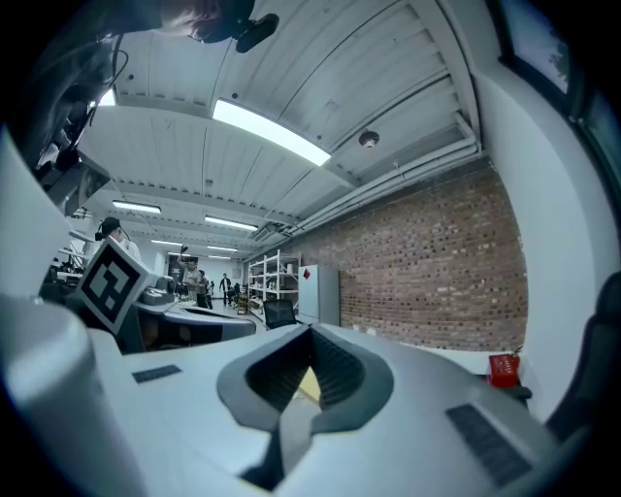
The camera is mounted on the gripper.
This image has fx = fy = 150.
* **camera depth of the point at (408, 309):** 1.61 metres
* **range to the point at (428, 187):** 1.53 metres
* **depth reading for the point at (359, 330):** 2.11 metres
* **Euclidean the point at (412, 262)–the point at (382, 228):** 0.66 metres
